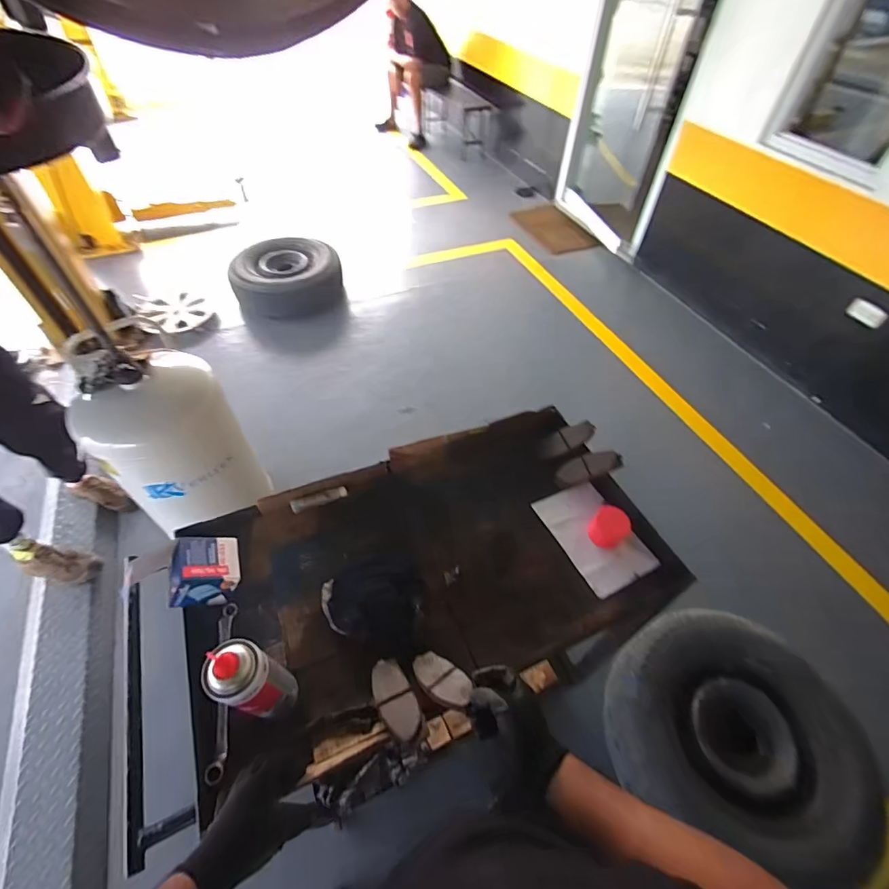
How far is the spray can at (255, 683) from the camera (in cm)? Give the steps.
Edges: (200, 682), (297, 682)
Physical size ≈ 12.5 cm
Size in the image = 297 - 200 = 97 px
Focal length ≈ 440 px
Distance from the camera = focal length × physical size / size in the image = 440 × 12.5 / 97 = 56.7 cm
